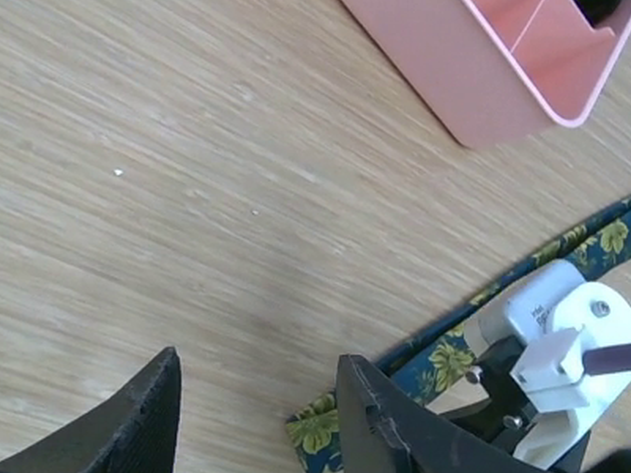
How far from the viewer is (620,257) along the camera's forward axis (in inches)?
21.24

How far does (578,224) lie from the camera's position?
1.762 feet

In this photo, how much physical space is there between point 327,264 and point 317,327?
40 mm

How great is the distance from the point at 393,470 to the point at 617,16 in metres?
0.49

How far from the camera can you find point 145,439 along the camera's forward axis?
0.10m

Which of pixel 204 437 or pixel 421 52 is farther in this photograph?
pixel 421 52

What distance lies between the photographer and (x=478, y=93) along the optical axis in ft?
1.39

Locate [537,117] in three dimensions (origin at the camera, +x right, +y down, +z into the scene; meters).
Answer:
(0.140, -0.075, 0.410)

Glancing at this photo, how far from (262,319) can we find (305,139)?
119 millimetres

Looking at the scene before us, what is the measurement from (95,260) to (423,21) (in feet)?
0.82

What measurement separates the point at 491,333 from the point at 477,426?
98mm

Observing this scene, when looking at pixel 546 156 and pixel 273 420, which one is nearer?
pixel 273 420

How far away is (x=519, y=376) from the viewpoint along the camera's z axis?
19.3 centimetres

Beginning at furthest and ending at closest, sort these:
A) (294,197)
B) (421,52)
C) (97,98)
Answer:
(421,52)
(294,197)
(97,98)

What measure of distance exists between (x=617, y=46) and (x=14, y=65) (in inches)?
15.45

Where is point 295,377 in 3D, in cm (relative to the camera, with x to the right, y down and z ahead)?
(-1.2, 8.3, 35.8)

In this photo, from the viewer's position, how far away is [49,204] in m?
0.30

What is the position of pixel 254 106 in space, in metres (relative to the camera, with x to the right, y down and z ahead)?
(-0.037, -0.078, 0.380)

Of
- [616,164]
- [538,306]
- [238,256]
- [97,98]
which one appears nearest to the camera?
[538,306]

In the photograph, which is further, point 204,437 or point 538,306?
point 204,437

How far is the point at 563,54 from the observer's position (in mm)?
489

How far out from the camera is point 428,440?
3.60 inches

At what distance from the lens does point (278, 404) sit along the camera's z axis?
34.9 centimetres
